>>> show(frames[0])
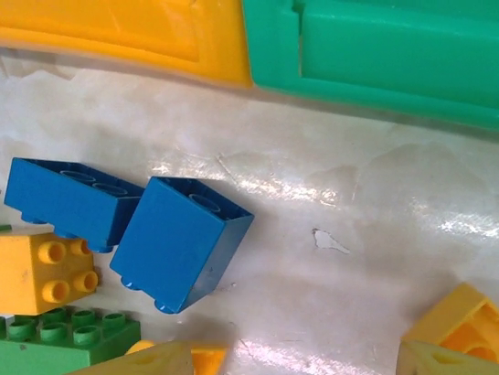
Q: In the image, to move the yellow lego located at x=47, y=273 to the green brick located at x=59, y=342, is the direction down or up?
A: down
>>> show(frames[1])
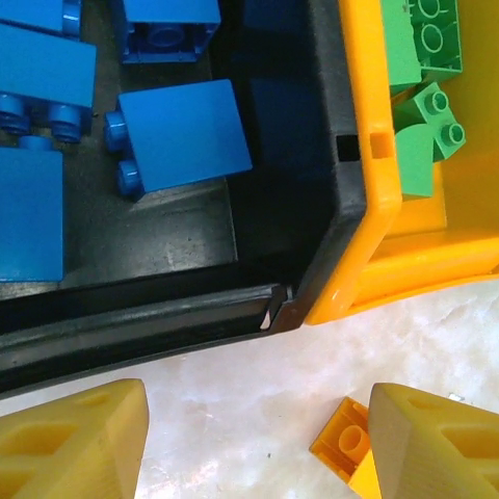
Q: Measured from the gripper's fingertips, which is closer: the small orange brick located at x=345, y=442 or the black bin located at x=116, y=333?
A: black bin
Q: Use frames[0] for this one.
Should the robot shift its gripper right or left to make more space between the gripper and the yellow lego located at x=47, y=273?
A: right
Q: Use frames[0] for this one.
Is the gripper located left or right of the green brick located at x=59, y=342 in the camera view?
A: right
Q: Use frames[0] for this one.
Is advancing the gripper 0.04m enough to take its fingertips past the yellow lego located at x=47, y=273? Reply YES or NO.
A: NO
